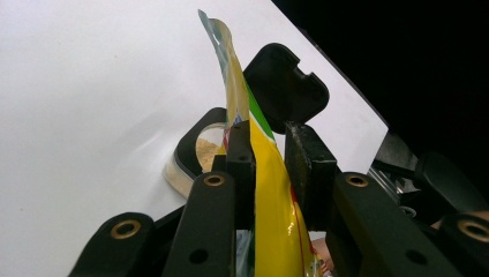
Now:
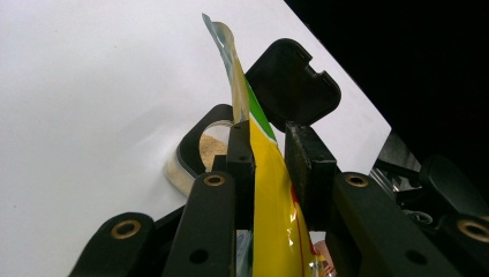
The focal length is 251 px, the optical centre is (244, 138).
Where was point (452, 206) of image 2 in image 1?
[450, 203]
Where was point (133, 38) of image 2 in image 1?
[132, 48]
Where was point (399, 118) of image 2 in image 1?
[400, 119]
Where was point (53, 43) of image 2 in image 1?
[56, 54]
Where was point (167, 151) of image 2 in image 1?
[166, 155]
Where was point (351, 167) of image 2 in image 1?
[349, 167]
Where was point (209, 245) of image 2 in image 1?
on the gripper
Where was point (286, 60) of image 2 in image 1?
[276, 63]
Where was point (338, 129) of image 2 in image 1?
[334, 130]
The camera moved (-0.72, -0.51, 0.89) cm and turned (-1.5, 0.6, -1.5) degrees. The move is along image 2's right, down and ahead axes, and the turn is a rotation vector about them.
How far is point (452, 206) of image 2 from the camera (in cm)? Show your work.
Same point in image 1: (450, 203)
Lens distortion: small
Without the rotation = (450, 203) rotated by (1.5, -0.6, 1.5) degrees = (443, 201)
Parallax in x = 443 - 452 = -9 px, too small to triangulate
Estimated depth ≈ 36.8 cm
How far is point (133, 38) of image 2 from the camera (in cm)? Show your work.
Same point in image 1: (132, 48)
Lens distortion: small
Without the rotation = (132, 48) rotated by (1.5, -0.6, 1.5) degrees = (130, 37)
Parallax in x = 130 - 133 = -3 px, too small to triangulate
Estimated depth ≈ 30.3 cm
